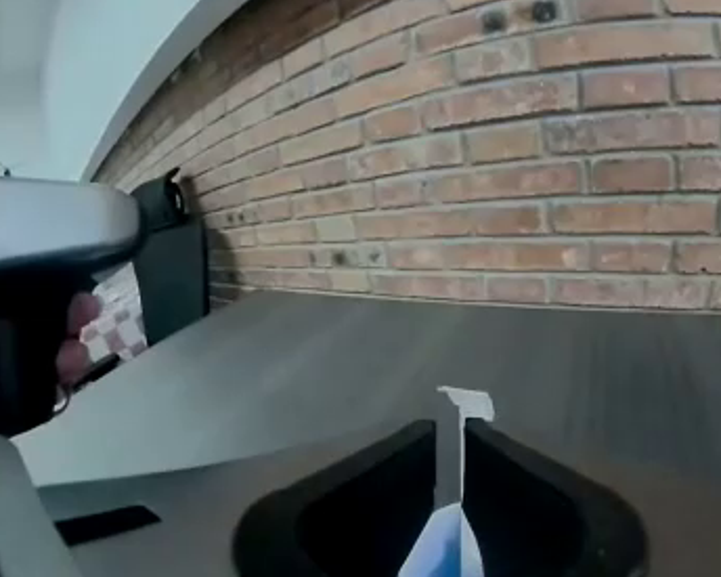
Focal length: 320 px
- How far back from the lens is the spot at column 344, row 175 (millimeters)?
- 570 mm.
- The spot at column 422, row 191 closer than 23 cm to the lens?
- No.
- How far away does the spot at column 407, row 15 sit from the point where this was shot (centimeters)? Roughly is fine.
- 38 cm.
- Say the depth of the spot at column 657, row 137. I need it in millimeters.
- 248 mm.
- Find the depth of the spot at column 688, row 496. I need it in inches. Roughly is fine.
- 5 in.
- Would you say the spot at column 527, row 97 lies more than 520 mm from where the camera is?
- No.
